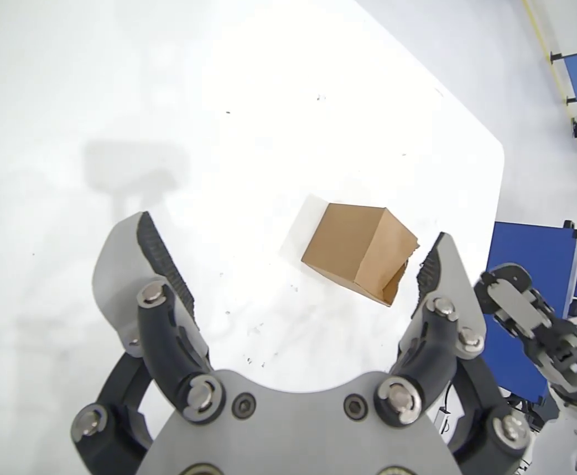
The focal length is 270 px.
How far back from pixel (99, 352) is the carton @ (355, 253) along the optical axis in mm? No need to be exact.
53
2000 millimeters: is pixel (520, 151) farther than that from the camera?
Yes
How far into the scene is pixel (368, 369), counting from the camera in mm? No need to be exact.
418
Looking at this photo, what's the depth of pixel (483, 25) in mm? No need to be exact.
1794
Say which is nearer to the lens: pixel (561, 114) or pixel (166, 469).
pixel (166, 469)
